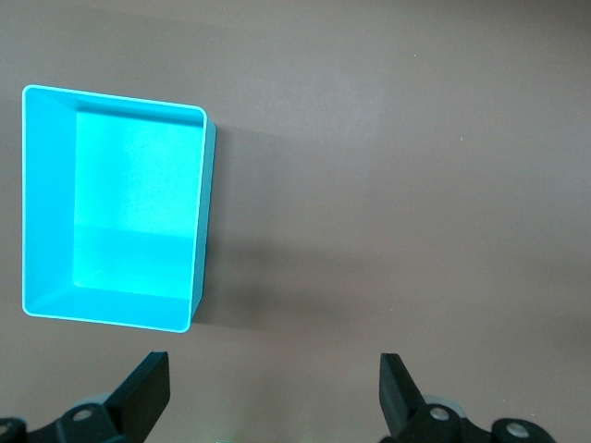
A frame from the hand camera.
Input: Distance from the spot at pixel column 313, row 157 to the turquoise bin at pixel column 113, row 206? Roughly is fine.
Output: 333 millimetres
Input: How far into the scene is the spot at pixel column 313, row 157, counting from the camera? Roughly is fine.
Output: 571 millimetres
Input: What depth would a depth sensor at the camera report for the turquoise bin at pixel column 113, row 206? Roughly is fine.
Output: 580 millimetres
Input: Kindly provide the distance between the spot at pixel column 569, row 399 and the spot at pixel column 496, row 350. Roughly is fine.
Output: 174 millimetres
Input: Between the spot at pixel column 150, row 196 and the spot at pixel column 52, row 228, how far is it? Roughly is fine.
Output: 146 millimetres
